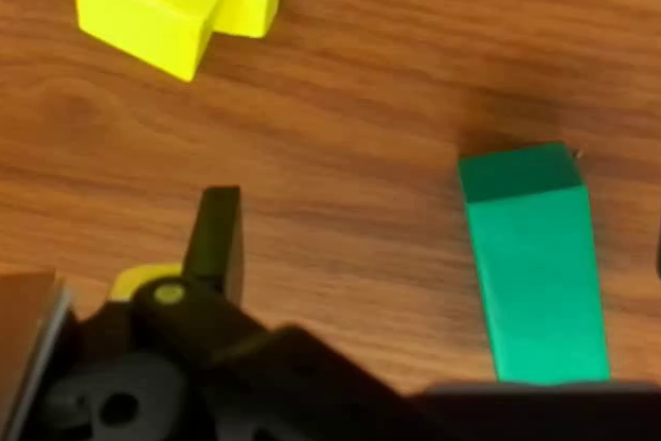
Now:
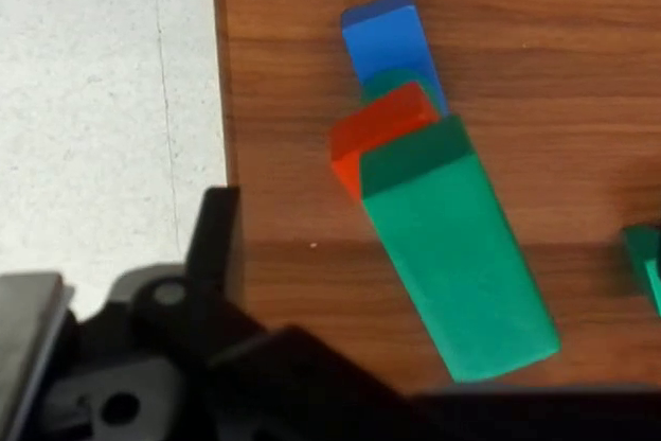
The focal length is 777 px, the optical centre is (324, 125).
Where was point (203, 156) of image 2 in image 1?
hidden
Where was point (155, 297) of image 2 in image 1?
on the gripper
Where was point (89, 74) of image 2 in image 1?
out of view
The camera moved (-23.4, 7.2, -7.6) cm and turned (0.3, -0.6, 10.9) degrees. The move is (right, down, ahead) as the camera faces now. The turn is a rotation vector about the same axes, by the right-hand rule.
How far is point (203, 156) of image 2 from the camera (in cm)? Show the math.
Same point in image 1: hidden, so can't triangulate
Depth by eye ≈ 112.7 cm
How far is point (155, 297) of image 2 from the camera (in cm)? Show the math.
Same point in image 1: it moves with the camera, so can't triangulate
Depth by eye ≈ 11.2 cm
